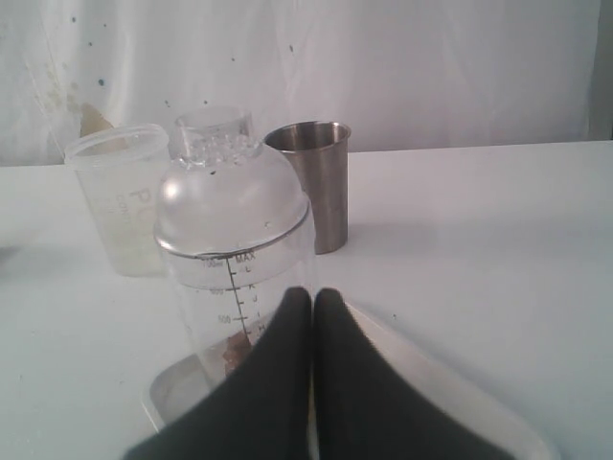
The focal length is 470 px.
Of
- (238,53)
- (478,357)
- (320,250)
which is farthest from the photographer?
(238,53)

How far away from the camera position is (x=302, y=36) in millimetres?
721

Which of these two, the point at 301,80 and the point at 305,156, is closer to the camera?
the point at 305,156

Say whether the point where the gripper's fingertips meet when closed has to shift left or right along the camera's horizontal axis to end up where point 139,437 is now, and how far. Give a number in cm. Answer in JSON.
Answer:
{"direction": "left", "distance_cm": 11.5}

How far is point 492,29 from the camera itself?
66.9 centimetres

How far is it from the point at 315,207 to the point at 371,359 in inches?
15.24

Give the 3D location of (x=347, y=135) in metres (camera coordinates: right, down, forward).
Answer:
(0.040, -0.070, 0.455)

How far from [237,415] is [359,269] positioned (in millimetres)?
411

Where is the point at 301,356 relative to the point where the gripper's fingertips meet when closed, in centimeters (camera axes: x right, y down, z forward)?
(-0.2, -0.6, -3.4)

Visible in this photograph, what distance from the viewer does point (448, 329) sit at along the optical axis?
379 mm

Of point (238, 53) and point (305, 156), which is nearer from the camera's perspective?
point (305, 156)

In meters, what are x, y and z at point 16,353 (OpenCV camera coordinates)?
(-0.259, 0.130, 0.428)

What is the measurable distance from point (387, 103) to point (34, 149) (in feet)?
2.213

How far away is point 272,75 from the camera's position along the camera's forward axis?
2.489ft

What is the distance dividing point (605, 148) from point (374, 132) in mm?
325

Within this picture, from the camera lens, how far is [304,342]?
9.1 centimetres

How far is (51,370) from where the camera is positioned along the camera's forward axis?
40.1 cm

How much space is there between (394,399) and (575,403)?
0.298 metres

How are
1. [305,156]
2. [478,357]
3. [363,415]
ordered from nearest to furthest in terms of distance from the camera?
[363,415] < [478,357] < [305,156]

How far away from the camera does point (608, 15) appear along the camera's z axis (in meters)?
0.635

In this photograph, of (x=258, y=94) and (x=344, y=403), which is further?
(x=258, y=94)

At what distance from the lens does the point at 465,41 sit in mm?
684

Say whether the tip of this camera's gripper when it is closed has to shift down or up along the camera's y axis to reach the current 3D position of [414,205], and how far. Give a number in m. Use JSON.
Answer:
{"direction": "up", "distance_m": 0.037}

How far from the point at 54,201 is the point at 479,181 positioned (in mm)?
640

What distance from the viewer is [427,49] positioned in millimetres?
697

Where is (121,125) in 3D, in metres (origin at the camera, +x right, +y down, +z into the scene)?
(-0.331, -0.149, 0.853)

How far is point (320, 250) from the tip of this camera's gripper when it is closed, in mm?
382
